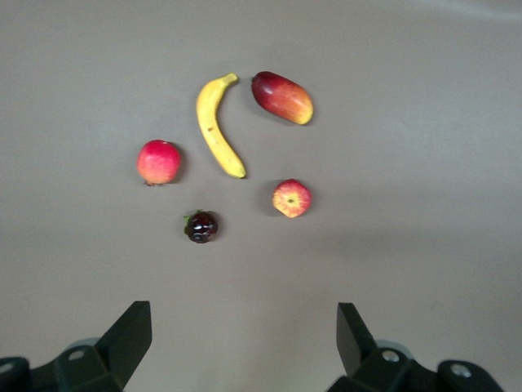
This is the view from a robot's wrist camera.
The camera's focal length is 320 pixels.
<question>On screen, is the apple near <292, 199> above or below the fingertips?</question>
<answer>Above.</answer>
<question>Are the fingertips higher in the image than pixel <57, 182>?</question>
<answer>No.</answer>
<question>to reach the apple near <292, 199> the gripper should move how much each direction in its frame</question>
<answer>6.0cm right / 2.7cm up / 39.7cm forward.</answer>
